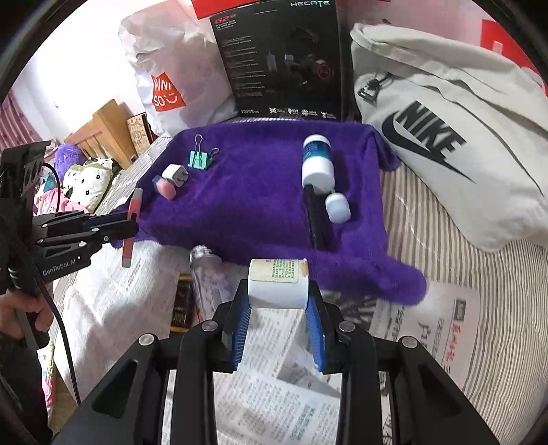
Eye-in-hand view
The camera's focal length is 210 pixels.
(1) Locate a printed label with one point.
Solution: (x=277, y=280)
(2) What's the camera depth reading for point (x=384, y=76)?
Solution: 20.7 cm.
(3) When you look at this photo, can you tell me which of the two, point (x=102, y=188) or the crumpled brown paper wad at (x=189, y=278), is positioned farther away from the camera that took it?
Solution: This image doesn't seem to have a crumpled brown paper wad in it.
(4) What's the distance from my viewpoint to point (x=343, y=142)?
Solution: 26.4 cm.
